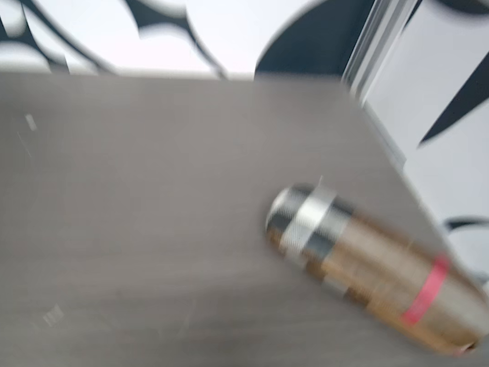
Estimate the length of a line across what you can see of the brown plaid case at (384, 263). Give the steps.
Physical span ~ 5.7 cm
Opposite edges: (362, 304), (400, 236)
Span in pixels = sqrt((400 - 362)**2 + (304 - 236)**2) = 78 px
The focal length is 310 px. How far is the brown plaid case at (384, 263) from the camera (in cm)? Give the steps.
Depth = focal length * physical span / span in pixels = 310 * 5.7 / 78 = 22.7 cm
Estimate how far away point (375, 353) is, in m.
0.216
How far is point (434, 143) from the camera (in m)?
0.357
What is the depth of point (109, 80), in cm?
41.1
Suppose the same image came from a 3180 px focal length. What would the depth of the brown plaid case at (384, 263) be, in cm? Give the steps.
Depth = focal length * physical span / span in pixels = 3180 * 5.7 / 78 = 232.4 cm
